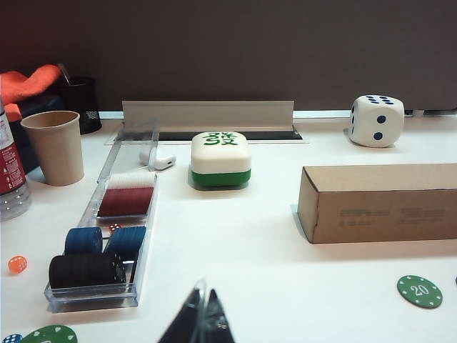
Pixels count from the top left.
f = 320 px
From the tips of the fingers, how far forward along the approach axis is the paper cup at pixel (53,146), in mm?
342 mm
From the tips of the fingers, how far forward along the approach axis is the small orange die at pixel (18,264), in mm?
171 mm
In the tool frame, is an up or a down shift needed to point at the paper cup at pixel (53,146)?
down
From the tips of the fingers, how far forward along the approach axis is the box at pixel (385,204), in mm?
226 mm
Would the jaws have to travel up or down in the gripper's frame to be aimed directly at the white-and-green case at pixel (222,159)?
down
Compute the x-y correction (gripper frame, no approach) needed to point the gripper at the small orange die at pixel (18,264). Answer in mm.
206 mm to the left, then 156 mm down
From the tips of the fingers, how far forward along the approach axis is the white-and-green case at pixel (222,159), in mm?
333 mm
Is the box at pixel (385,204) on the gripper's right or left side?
right
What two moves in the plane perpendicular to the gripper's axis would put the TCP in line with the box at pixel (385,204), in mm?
169 mm to the right, then 120 mm down
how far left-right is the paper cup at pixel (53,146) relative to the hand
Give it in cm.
24.3 cm to the left
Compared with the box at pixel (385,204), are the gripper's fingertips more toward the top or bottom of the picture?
bottom
